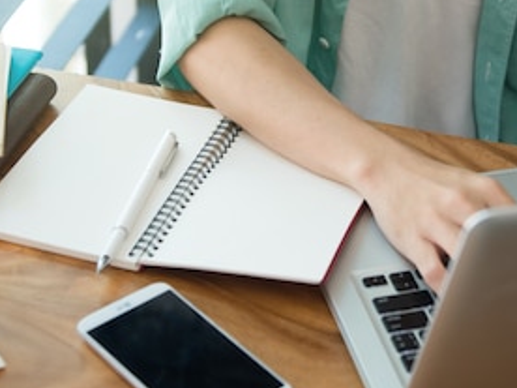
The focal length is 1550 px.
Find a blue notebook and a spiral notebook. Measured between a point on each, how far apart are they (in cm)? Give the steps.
Blue notebook: at (15, 74), depth ≈ 126.9 cm
Spiral notebook: at (182, 207), depth ≈ 116.5 cm
Difference in the image plane ≈ 17.6 cm
Depth difference = 126.9 - 116.5 = 10.4 cm
Distance = √(difference in the image plane² + depth difference²) = √(17.6² + 10.4²) = 20.4 cm
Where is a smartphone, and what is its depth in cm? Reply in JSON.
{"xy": [184, 364], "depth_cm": 104.3}
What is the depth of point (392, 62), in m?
1.561
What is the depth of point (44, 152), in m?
1.214
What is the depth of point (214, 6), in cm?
130.5
